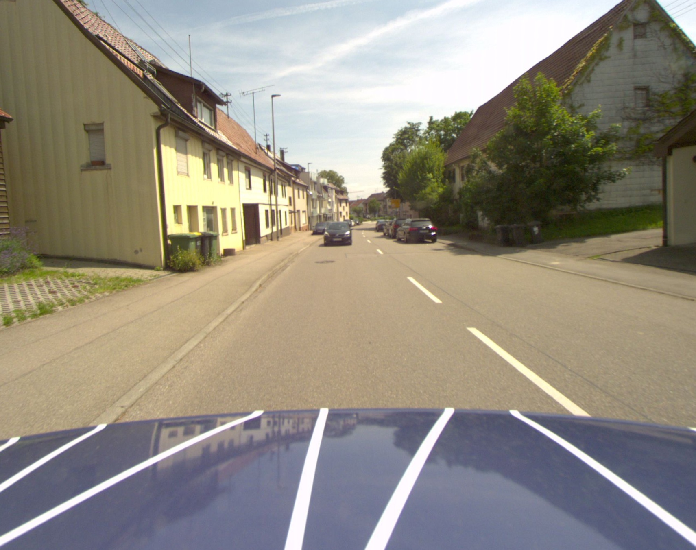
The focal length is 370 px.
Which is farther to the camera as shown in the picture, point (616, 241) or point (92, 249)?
point (616, 241)

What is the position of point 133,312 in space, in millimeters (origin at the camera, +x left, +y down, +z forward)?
(3687, 623, 6268)

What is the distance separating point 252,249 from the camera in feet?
65.2

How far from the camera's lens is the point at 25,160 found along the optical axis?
30.5 feet

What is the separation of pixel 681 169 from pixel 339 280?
1013 centimetres

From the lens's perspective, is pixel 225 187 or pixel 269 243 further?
pixel 269 243

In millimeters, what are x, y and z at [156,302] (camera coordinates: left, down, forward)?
(3691, 506, 7036)

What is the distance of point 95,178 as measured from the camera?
9.40 metres

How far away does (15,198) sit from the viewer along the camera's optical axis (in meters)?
9.47

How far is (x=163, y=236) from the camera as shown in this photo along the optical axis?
9885 millimetres

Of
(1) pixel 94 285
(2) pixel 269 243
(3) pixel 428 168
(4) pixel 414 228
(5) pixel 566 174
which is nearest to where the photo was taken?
(1) pixel 94 285

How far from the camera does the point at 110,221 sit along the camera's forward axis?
9.63 m

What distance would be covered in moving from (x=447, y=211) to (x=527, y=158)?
57.2ft

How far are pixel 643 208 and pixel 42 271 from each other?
903 inches

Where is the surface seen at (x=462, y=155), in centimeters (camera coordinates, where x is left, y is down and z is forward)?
(-855, -900, 2744)

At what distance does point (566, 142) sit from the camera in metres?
16.3

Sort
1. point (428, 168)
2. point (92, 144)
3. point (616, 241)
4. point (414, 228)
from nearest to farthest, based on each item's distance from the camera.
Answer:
point (92, 144) < point (616, 241) < point (414, 228) < point (428, 168)

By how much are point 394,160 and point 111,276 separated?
173 ft

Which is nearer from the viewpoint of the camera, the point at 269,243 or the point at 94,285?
the point at 94,285

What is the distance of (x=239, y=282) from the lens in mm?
9295

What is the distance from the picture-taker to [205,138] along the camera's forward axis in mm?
12183

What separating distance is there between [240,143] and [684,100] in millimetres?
22023

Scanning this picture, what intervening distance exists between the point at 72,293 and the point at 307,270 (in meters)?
6.79
